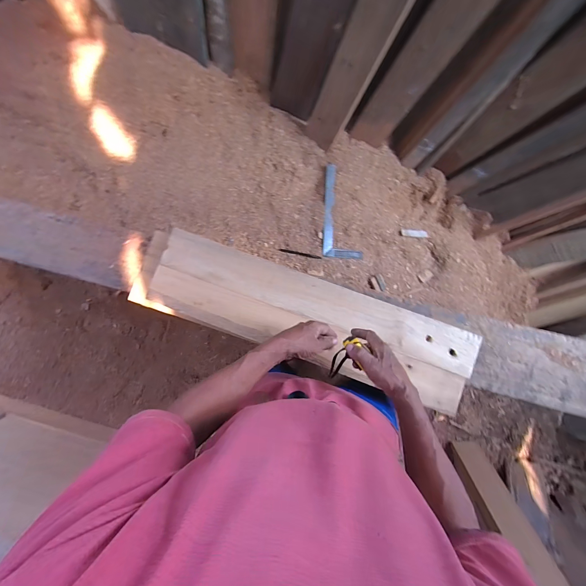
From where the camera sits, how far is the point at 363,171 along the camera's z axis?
0.936m

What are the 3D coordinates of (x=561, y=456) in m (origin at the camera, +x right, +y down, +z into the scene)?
(1.026, 0.624, 1.100)

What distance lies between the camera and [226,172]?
950 millimetres

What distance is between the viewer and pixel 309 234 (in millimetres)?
938

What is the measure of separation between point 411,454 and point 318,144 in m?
0.903

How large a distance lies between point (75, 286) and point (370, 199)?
1.470 meters

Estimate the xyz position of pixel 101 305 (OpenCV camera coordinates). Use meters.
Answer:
(-0.964, 0.061, 1.445)

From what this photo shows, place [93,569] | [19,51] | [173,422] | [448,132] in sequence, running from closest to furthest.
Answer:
[93,569] → [173,422] → [448,132] → [19,51]

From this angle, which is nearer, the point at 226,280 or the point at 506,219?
the point at 226,280

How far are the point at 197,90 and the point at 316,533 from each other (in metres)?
1.149

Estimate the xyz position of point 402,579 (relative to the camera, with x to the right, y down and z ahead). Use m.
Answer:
(0.075, 0.198, 0.198)

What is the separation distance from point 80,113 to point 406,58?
99.4cm

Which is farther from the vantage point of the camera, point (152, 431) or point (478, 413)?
point (478, 413)

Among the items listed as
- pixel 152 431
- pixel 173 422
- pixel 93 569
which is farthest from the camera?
pixel 173 422

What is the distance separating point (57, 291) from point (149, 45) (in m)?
1.216

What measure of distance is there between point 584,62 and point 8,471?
2.103m

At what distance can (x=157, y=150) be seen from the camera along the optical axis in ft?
3.158

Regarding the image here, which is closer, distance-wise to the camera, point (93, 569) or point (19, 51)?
point (93, 569)

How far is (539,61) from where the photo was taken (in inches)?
25.68

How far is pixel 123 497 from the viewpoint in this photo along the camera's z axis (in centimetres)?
22.8

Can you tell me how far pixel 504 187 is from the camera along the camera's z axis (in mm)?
1012

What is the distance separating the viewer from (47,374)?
140.9cm

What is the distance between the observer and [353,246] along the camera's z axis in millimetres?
947
